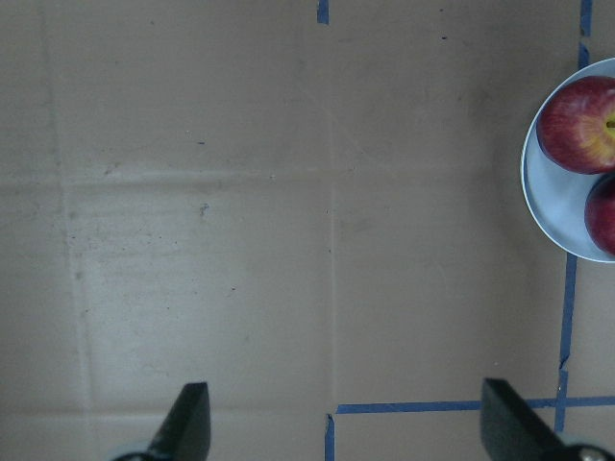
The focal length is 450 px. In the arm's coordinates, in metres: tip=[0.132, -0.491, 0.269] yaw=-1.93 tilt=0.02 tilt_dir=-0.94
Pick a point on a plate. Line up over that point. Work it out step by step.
Plate: pixel (555, 191)
Where the gripper would land: (321, 267)
Error right in the picture ≈ 0.217 m
Error up in the picture ≈ 0.069 m
Picture right, in the arm's axes = (cos(yaw), sin(yaw)) = (cos(-1.93), sin(-1.93)) = (-0.352, -0.936)
Picture up, in the arm's axes = (-sin(yaw), cos(yaw)) = (0.936, -0.352)
Move = error right × picture right + error up × picture up = 0.217 × (-0.352, -0.936) + 0.069 × (0.936, -0.352) = (-0.012, -0.227) m
Target = tip + move = (0.132, -0.491) + (-0.012, -0.227) = (0.120, -0.718) m
Length of the move = √((-0.012)² + (-0.227)²) = 0.227 m
Lined up before moving (within 0.02 m)? 0.227 ≥ 0.02, so no
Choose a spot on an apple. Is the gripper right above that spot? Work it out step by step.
Apple: pixel (575, 129)
Where the gripper would land: (321, 267)
Error right in the picture ≈ 0.194 m
Error up in the picture ≈ 0.117 m
Picture right, in the arm's axes = (cos(yaw), sin(yaw)) = (cos(-1.93), sin(-1.93)) = (-0.352, -0.936)
Picture up, in the arm's axes = (-sin(yaw), cos(yaw)) = (0.936, -0.352)
Move = error right × picture right + error up × picture up = 0.194 × (-0.352, -0.936) + 0.117 × (0.936, -0.352) = (0.041, -0.223) m
Target = tip + move = (0.132, -0.491) + (0.041, -0.223) = (0.173, -0.714) m
Length of the move = √(0.041² + (-0.223)²) = 0.227 m
Lined up (within 0.02 m)? 0.227 ≥ 0.02, so no
